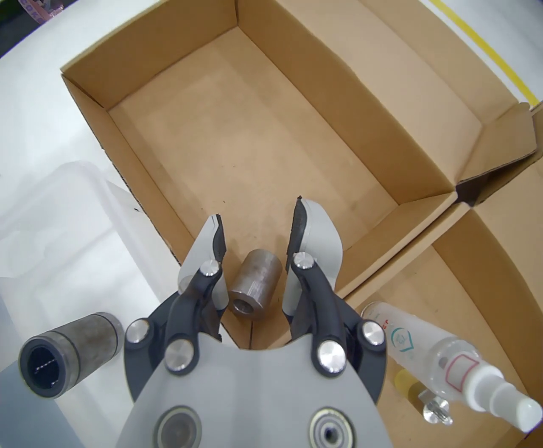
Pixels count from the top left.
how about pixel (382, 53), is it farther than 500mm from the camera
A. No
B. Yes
A
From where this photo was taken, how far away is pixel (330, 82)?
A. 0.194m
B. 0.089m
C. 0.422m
A
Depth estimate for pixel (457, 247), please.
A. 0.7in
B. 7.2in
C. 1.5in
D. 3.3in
B
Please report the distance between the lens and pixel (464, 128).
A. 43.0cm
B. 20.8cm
B
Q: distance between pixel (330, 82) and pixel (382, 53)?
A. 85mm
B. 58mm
A
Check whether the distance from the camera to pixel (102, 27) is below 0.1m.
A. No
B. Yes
A
